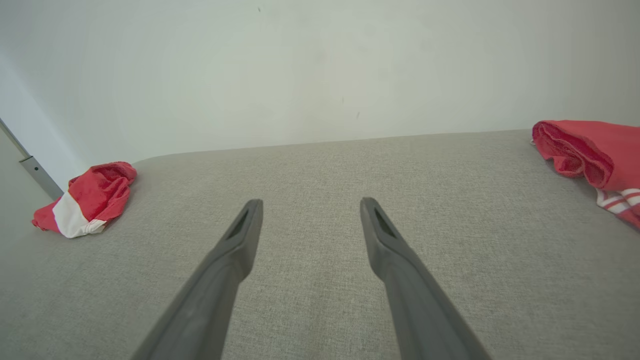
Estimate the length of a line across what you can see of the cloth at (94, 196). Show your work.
Real size ≈ 14.7 cm
Edges: (56, 231), (130, 165)
Size in pixels = sqrt((130 - 56)^2 + (231 - 165)^2) = 99 px
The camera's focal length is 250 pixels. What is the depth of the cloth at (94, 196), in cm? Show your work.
Distance from the camera = focal length * real size / size in pixels = 250 * 14.7 / 99 = 37.1 cm
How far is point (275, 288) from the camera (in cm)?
20.6
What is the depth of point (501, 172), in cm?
27.8
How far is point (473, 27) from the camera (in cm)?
44.0
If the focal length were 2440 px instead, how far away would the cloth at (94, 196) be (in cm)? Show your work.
Distance from the camera = focal length * real size / size in pixels = 2440 * 14.7 / 99 = 362.3 cm
